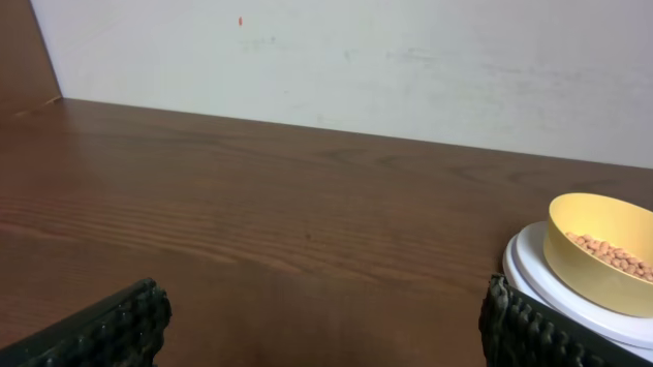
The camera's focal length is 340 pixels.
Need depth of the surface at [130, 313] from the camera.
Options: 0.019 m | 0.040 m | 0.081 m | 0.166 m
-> 0.081 m
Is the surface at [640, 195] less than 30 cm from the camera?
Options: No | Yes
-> No
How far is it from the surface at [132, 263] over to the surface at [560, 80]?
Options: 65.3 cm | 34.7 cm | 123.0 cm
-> 65.3 cm
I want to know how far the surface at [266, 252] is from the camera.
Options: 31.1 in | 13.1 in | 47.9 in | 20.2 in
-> 13.1 in
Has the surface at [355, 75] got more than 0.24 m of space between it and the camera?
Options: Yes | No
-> Yes
